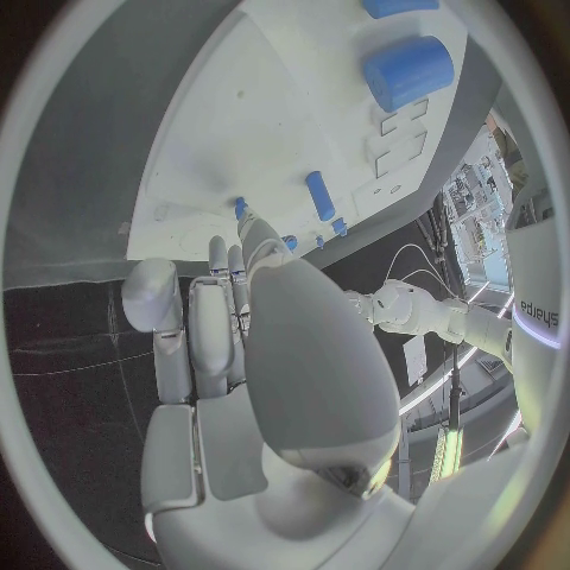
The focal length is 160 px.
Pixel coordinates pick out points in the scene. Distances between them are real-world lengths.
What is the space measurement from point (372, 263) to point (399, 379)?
2.689 feet

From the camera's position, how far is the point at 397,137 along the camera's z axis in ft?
0.346

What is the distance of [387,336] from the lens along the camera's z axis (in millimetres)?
981

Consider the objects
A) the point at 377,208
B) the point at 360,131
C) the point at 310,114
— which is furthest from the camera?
the point at 377,208

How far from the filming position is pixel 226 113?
0.068 metres

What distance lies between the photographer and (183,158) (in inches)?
3.15

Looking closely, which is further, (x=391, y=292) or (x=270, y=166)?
(x=391, y=292)

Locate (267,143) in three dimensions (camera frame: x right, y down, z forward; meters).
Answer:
(-0.008, -0.082, 0.100)

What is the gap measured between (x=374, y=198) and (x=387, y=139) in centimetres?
14.9

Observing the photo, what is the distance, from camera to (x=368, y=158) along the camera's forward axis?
14.4 cm

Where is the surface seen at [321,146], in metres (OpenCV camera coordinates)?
(0.038, -0.098, 0.120)

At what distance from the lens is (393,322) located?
328 mm

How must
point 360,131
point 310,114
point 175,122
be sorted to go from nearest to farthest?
point 175,122 → point 310,114 → point 360,131

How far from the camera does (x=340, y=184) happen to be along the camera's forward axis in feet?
0.601

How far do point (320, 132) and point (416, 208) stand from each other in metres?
0.534

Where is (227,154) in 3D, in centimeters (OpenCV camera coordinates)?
(-3.6, -7.2, 9.5)

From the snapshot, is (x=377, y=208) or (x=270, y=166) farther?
(x=377, y=208)

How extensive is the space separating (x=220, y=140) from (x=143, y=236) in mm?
132

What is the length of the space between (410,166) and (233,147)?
0.855 feet

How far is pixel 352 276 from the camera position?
76.8 cm

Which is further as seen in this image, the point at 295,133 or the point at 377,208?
the point at 377,208

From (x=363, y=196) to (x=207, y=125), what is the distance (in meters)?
0.239

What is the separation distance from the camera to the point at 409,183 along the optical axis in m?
0.226
